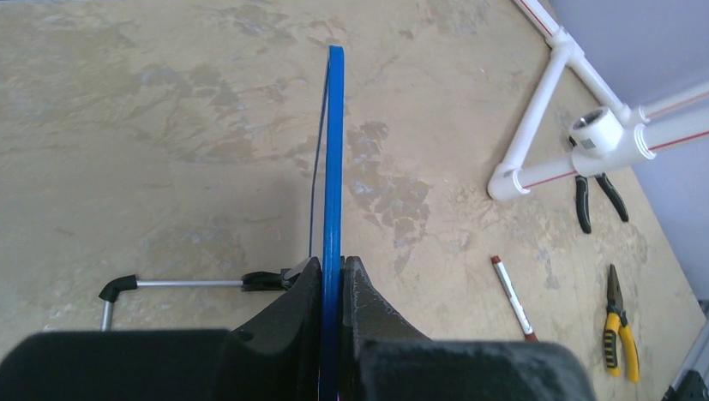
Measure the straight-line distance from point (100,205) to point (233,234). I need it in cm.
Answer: Somewhere around 10.1 centimetres.
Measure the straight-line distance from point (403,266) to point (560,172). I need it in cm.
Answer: Somewhere around 19.3 centimetres.
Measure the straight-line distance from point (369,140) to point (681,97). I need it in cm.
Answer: Somewhere around 56.8 centimetres.
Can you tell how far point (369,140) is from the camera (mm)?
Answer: I'd say 415 millimetres.
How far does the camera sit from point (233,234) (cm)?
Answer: It's roughly 32.1 centimetres from the lens.
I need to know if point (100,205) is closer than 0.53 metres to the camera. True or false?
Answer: True
